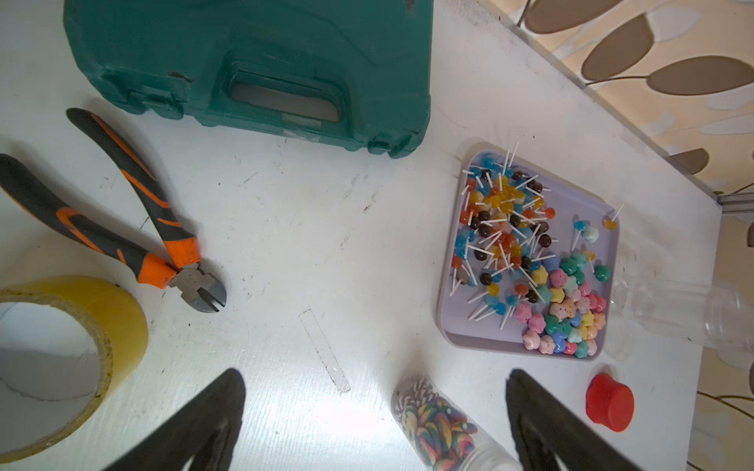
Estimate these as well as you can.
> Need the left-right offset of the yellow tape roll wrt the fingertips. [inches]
6.8 left
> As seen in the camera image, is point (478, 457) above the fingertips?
no
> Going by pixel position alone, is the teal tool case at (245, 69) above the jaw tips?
yes
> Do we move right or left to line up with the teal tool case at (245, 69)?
left
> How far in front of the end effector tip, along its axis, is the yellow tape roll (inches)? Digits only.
2.9
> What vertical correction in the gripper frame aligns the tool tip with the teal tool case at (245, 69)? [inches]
4.0 up
